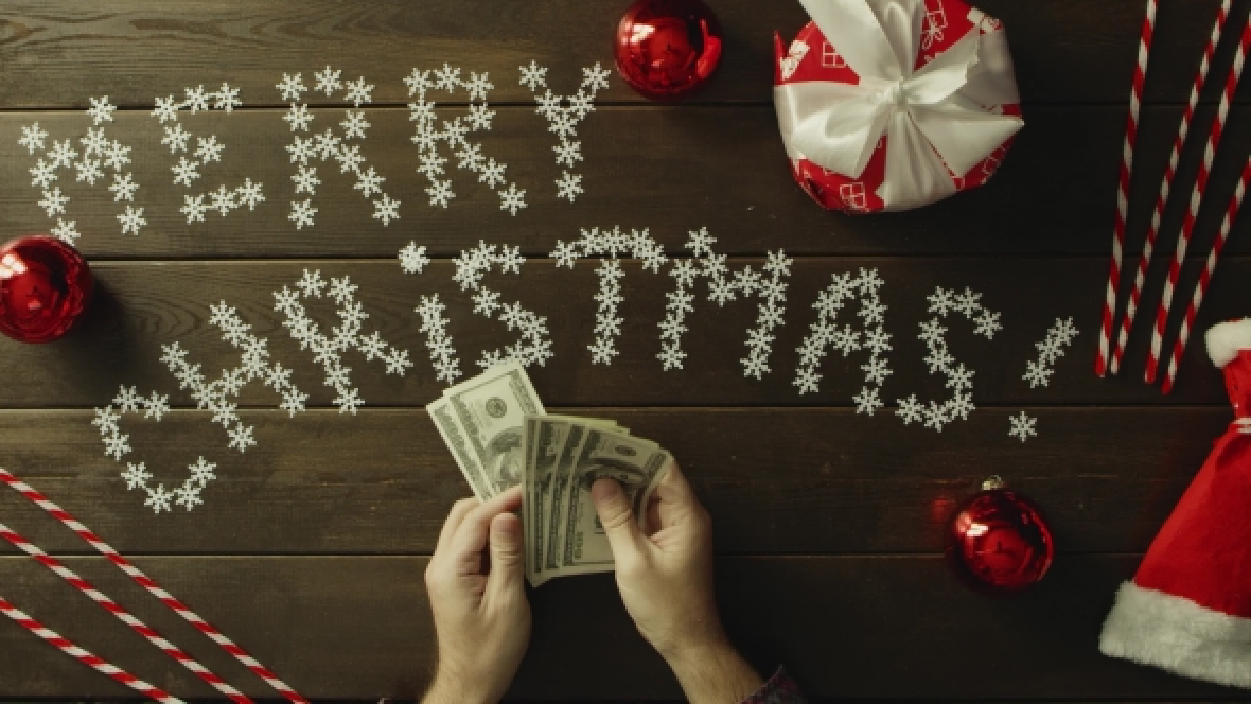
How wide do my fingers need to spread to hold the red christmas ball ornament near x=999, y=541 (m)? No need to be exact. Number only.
0.07

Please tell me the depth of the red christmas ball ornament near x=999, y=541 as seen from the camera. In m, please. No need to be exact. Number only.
0.83

